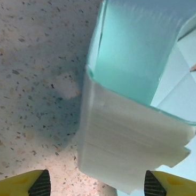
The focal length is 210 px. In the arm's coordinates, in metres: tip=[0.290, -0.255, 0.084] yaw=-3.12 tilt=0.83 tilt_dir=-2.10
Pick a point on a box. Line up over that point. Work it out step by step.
Box: pixel (132, 137)
Spot straight below the gripper: (49, 167)
Error right in the picture ≈ 0.007 m
Error up in the picture ≈ 0.019 m
Picture right, in the arm's axes = (cos(yaw), sin(yaw)) = (cos(-3.12), sin(-3.12)) = (-1.000, -0.022)
Picture up, in the arm's axes = (-sin(yaw), cos(yaw)) = (0.022, -1.000)
Move = error right × picture right + error up × picture up = 0.007 × (-1.000, -0.022) + 0.019 × (0.022, -1.000) = (-0.007, -0.019) m
Target = tip + move = (0.290, -0.255) + (-0.007, -0.019) = (0.283, -0.274) m
Length of the move = √((-0.007)² + (-0.019)²) = 0.02025 m
Lined up already (within 0.02 m)? 0.02025 ≥ 0.02, so no
